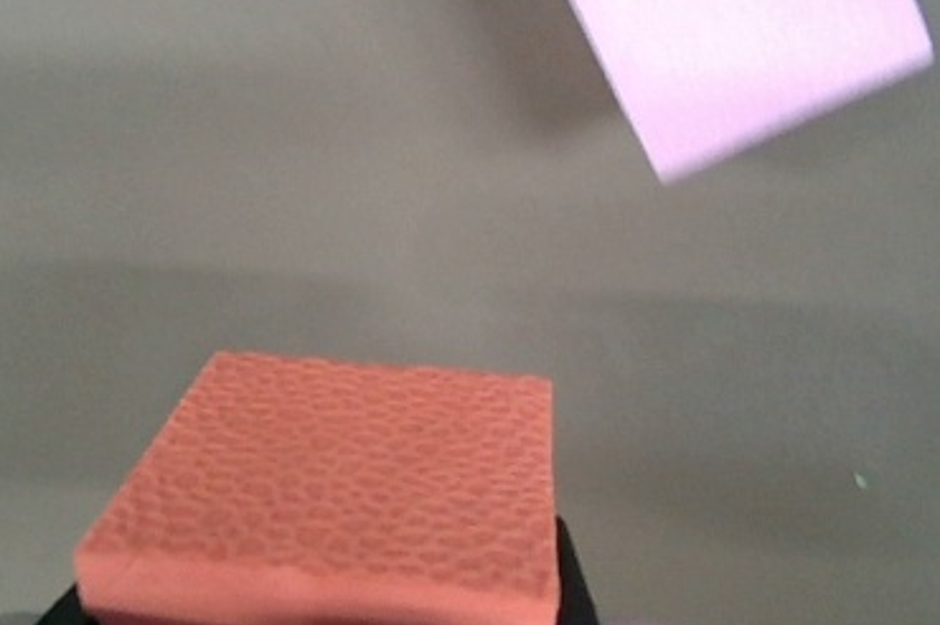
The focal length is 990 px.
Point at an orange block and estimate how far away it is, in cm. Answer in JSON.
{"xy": [316, 577], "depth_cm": 11.4}
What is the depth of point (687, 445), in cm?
29.8
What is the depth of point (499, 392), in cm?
16.1
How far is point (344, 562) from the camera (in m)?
0.12
